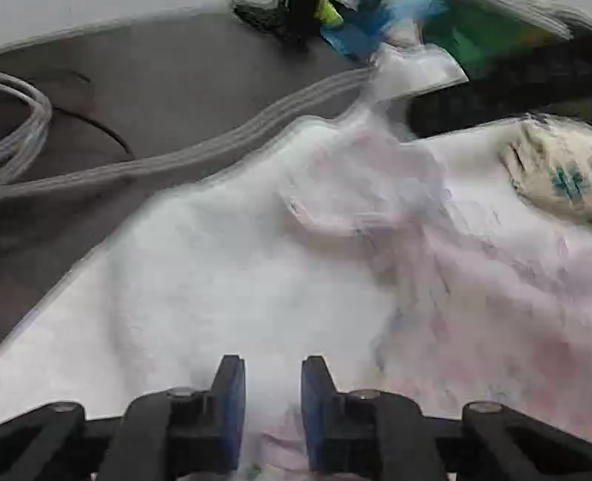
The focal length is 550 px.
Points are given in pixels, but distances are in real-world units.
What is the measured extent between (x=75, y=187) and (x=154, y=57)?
1.142 feet

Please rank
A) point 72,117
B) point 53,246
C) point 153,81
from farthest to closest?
1. point 153,81
2. point 72,117
3. point 53,246

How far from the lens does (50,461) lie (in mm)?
71

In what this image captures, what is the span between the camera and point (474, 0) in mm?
685

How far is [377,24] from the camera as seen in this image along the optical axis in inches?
30.10

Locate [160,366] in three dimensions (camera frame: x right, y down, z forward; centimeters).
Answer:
(-4.5, 4.2, 17.5)

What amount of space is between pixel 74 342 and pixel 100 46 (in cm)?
52.2

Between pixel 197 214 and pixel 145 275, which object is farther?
pixel 197 214

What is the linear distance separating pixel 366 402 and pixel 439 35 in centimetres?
75.5

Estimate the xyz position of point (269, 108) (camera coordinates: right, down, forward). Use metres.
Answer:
(-0.024, -0.119, 0.486)

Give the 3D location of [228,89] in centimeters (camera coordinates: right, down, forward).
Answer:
(-6.5, -14.8, 52.0)

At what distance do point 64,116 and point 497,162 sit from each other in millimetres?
345

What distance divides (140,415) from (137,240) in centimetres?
14.4

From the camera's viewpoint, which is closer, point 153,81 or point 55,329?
point 55,329

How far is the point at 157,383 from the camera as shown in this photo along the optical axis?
168 millimetres

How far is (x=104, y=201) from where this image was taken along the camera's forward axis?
291 mm

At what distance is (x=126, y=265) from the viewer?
21.1 centimetres

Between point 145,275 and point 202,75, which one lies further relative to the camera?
point 202,75

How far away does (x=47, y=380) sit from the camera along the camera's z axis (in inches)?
6.51

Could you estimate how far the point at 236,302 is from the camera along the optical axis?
21.5 centimetres

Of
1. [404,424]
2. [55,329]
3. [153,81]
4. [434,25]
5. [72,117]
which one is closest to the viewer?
[404,424]

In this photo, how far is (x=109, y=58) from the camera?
0.56 metres

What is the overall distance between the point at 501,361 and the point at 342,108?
0.36m
